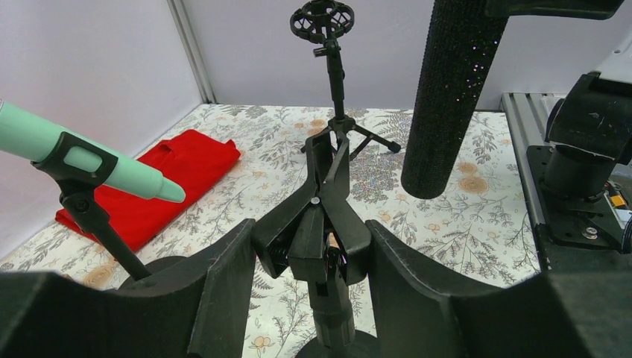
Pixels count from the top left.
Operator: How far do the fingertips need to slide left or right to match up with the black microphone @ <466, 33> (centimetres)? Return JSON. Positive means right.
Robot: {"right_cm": 7.9}
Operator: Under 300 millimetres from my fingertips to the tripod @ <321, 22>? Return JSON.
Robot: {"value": false}
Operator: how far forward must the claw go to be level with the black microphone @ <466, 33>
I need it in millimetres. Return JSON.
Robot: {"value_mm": 83}
